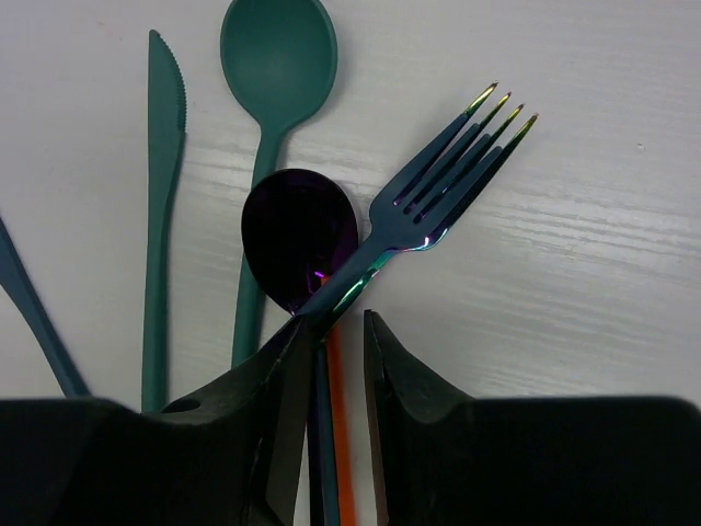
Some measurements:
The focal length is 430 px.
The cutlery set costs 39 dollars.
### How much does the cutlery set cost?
39 dollars

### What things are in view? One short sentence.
A green knife, a green spoon, a shiny purple spoon, a shiny fork, an orange strip, a dark teal utensil and black gripper fingers.

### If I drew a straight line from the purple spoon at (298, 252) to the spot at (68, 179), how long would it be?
100 mm

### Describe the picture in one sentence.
Black gripper fingers are seen from above over colourful cutlery lying on a white surface.

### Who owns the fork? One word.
Unknown

